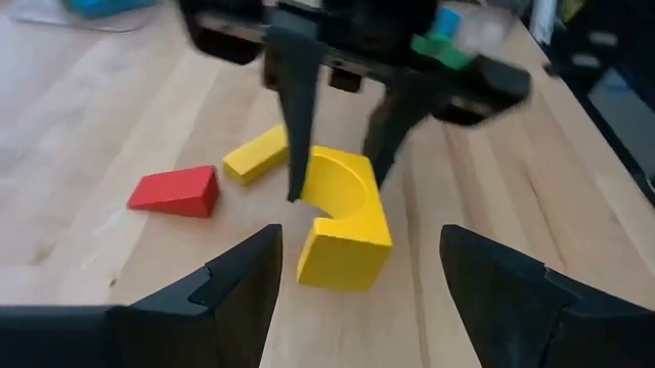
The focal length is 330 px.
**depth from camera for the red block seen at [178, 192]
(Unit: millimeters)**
Roughly 225 millimeters.

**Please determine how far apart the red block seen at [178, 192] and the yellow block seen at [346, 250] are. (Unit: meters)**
Roughly 0.153 meters.

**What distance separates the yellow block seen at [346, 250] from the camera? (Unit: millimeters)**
Roughly 119 millimeters.

